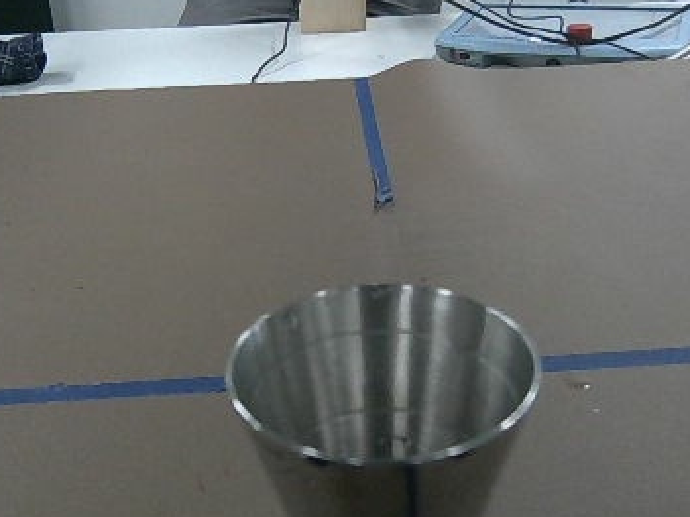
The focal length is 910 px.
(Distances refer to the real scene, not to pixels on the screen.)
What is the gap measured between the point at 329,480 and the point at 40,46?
3.578 ft

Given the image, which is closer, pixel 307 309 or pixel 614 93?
pixel 307 309

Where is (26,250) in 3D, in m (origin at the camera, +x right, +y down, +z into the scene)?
(-0.159, -0.004, 0.458)

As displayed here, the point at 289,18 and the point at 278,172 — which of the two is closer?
the point at 278,172

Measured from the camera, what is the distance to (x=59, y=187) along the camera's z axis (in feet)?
1.745

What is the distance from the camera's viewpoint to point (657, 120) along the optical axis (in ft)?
1.911

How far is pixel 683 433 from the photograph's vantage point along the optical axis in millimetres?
306

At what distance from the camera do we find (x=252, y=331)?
153mm

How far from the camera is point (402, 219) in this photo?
0.470m

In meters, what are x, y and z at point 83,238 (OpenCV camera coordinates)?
(-0.133, -0.010, 0.467)

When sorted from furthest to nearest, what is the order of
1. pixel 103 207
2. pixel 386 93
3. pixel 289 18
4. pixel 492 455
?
pixel 289 18 → pixel 386 93 → pixel 103 207 → pixel 492 455

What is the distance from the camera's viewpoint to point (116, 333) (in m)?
0.382

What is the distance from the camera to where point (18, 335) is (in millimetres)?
384

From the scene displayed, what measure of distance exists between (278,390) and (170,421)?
177mm

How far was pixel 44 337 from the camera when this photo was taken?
38.1 cm

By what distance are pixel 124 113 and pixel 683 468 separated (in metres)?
0.482

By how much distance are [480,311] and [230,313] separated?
0.247 m

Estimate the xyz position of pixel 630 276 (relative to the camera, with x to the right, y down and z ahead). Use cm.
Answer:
(12.6, 0.8, 40.3)

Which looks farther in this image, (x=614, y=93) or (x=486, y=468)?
(x=614, y=93)

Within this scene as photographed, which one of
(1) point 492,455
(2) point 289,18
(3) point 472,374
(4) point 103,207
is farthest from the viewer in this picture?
(2) point 289,18

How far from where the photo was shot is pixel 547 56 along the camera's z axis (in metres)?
1.038

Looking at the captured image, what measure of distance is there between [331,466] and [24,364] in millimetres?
263

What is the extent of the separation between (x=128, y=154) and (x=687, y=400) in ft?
1.239
